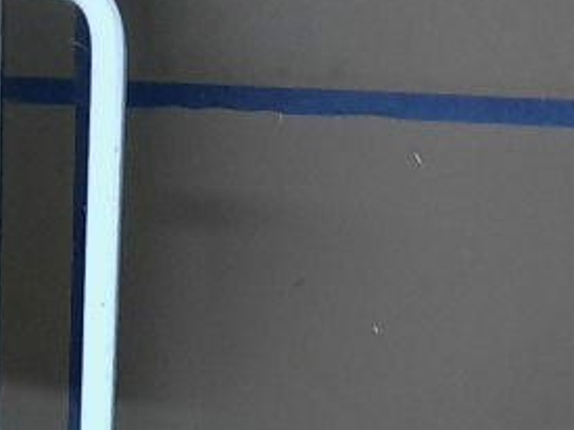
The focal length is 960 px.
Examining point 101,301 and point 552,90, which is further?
point 552,90

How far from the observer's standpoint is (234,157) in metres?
0.36

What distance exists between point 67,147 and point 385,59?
12.2cm

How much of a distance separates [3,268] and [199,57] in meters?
0.11

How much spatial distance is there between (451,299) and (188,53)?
0.13 meters

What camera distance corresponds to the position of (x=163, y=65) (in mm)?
358

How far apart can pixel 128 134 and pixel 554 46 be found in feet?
0.52

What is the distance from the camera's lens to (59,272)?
0.36m

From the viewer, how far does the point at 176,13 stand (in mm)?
357

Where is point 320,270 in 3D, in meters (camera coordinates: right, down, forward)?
(0.012, 0.021, 0.364)

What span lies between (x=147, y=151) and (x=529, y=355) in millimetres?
161

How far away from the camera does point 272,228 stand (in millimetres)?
363

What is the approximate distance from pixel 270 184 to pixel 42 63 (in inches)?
3.82

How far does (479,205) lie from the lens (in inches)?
14.24

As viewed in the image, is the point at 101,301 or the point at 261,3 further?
the point at 261,3

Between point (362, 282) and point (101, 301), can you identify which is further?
point (362, 282)

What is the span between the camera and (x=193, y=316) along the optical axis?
36.6cm

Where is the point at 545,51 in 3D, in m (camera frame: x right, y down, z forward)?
(0.092, -0.058, 0.357)

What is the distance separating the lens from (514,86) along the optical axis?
0.36 metres

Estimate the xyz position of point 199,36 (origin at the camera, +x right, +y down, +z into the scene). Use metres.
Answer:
(-0.033, -0.066, 0.357)

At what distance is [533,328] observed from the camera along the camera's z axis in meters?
0.37
